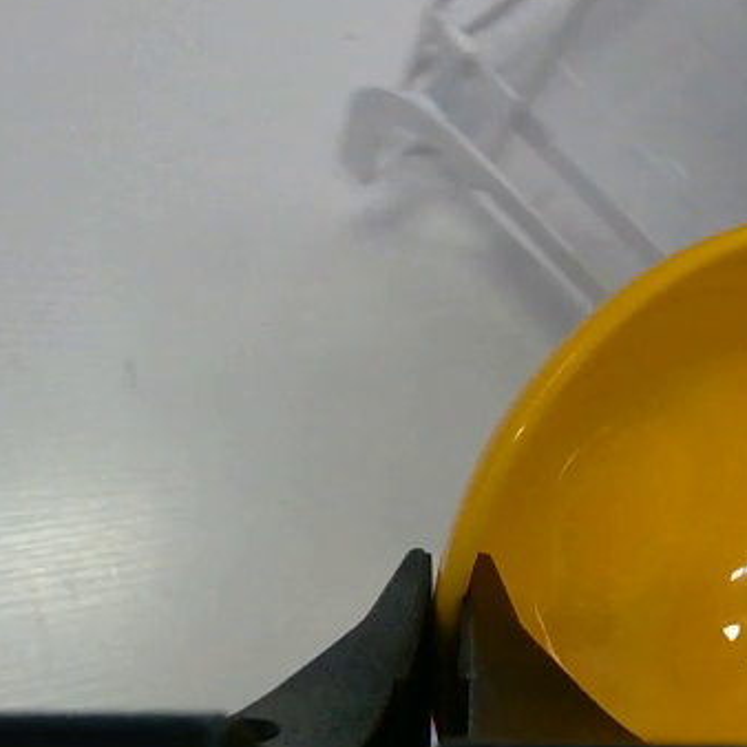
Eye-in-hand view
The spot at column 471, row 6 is 0.0 cm above the table.
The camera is 39.2 cm above the table.
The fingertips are 24.7 cm off the table.
